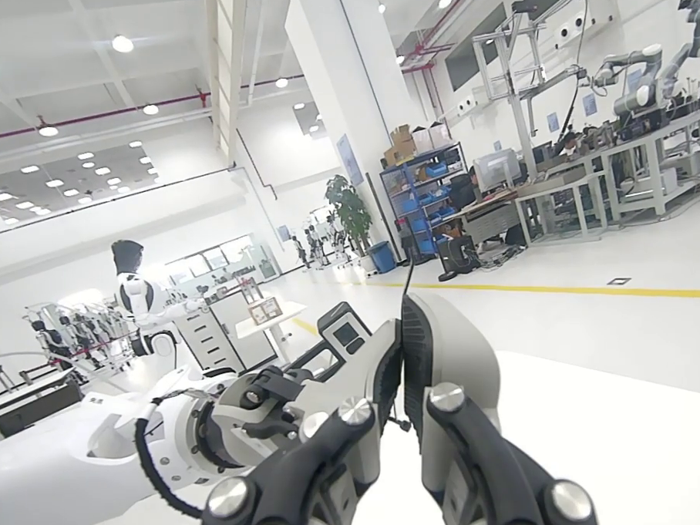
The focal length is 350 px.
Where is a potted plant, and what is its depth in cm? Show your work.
Location: (339, 191)
Edges: (331, 179), (369, 242)
Apparent size = √((369 - 331)² + (242 - 179)²) = 74 px
Real size ≈ 117.4 cm
Depth = focal length × real size / apparent size = 350 × 117.4 / 74 = 555.3 cm
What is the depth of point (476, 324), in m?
2.741
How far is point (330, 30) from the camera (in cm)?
404.2
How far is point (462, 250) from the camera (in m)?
4.169
